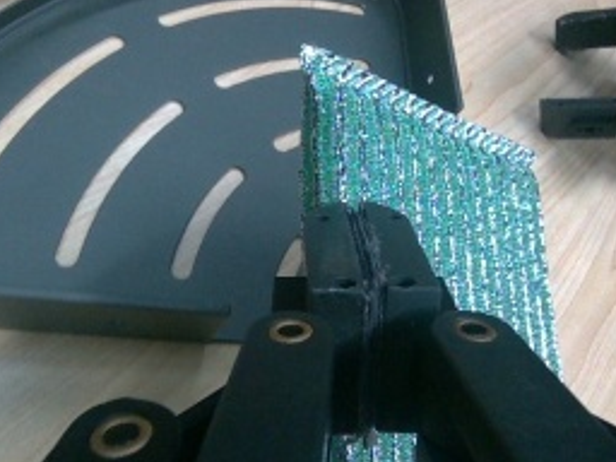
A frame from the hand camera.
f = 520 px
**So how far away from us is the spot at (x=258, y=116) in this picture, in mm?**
242 millimetres

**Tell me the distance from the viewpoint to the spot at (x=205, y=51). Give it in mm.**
245 millimetres

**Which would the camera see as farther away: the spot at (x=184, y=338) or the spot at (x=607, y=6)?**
the spot at (x=607, y=6)

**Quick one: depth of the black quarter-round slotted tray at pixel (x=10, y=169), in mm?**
192 millimetres

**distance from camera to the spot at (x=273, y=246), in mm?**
218 millimetres

